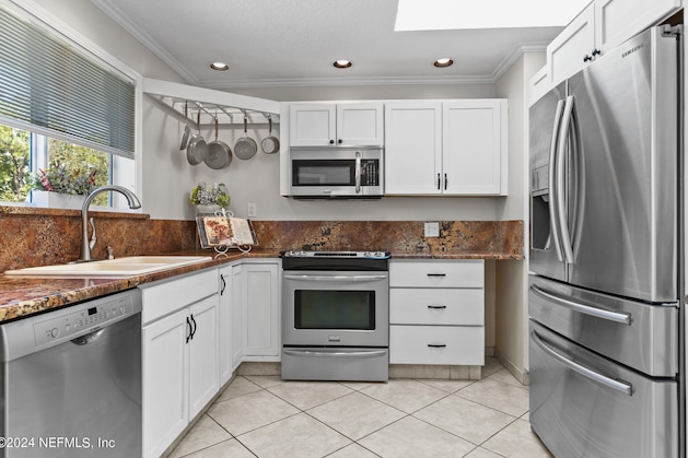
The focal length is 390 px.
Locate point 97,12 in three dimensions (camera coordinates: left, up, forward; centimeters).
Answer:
(139, 122, 223)

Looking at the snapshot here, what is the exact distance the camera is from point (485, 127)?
120 inches

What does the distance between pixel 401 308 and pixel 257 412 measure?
1173mm

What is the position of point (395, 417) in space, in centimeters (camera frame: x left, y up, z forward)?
(-30, -109, 228)

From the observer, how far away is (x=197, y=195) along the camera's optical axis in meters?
3.23

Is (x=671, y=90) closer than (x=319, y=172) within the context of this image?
Yes

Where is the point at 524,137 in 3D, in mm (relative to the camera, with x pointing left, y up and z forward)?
(-1278, 650, 2783)

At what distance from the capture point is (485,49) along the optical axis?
2866 mm

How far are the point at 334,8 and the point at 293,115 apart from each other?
3.18ft

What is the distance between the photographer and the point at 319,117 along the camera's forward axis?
123 inches

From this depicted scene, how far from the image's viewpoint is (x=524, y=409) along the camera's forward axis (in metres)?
2.38

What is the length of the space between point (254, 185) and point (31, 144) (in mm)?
1751

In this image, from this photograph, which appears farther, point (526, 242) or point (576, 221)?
point (526, 242)

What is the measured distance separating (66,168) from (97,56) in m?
0.68

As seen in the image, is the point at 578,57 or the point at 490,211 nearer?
the point at 578,57

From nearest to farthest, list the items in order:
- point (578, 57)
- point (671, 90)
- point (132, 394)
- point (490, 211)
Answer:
point (671, 90), point (132, 394), point (578, 57), point (490, 211)

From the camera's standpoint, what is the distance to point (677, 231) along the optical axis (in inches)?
48.1

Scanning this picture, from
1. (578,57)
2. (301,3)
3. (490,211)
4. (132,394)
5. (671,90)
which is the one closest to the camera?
(671,90)

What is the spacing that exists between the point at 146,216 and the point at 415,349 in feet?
6.80

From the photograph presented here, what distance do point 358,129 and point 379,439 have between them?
7.11 ft

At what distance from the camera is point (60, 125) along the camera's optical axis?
6.40 ft

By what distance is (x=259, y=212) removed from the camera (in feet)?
11.5

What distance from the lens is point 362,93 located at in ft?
11.3
